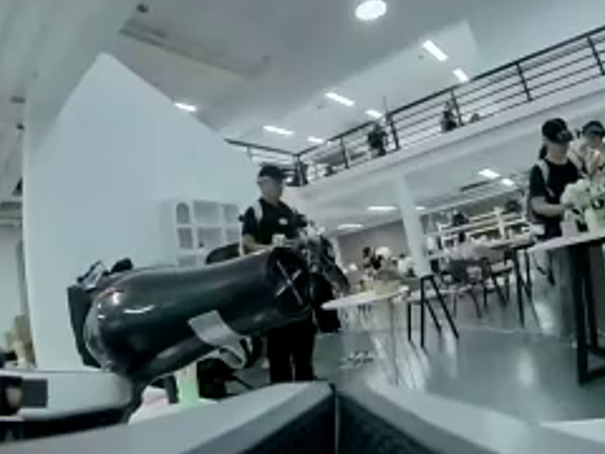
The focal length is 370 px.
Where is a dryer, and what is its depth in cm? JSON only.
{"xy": [192, 306], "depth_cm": 22.4}
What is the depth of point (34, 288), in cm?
209.4
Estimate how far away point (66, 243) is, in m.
2.528
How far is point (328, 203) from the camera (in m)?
8.090
